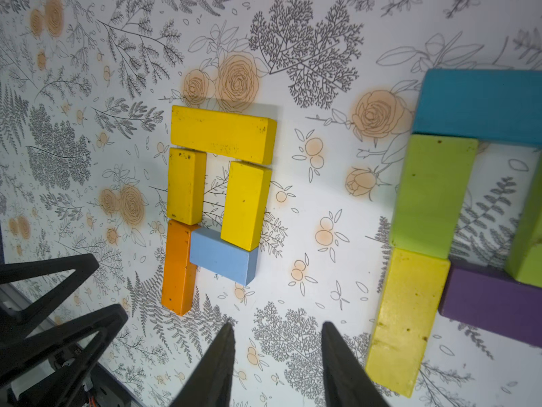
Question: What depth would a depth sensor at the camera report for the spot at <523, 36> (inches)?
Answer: Somewhere near 4.3 inches.

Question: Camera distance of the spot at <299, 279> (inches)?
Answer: Depth: 7.0 inches.

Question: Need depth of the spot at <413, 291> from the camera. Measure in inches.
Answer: Around 5.2 inches.

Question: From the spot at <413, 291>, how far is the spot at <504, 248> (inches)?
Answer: Best guess: 2.0 inches.

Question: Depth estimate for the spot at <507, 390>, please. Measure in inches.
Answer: 5.1 inches.

